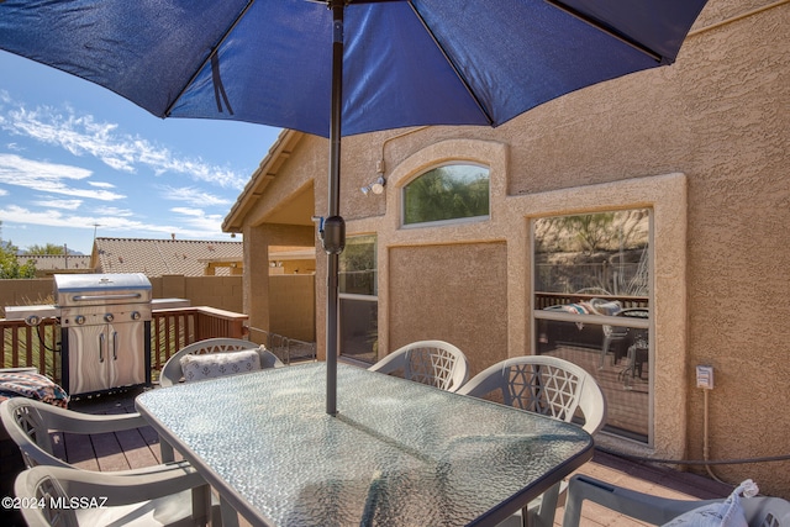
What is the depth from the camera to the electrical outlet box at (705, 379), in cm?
299.9
